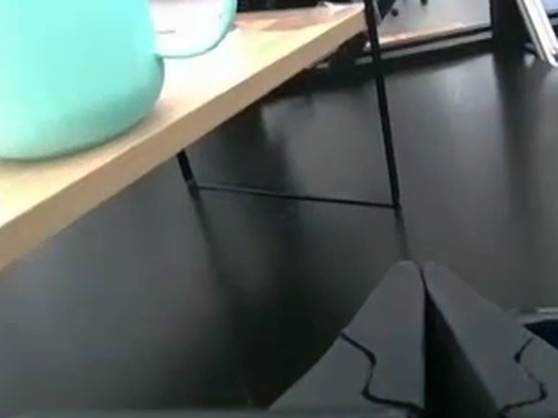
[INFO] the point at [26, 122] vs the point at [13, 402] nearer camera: the point at [26, 122]
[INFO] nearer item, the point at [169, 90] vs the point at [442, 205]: the point at [169, 90]
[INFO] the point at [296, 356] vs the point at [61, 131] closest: the point at [61, 131]
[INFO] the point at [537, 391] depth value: 2 inches
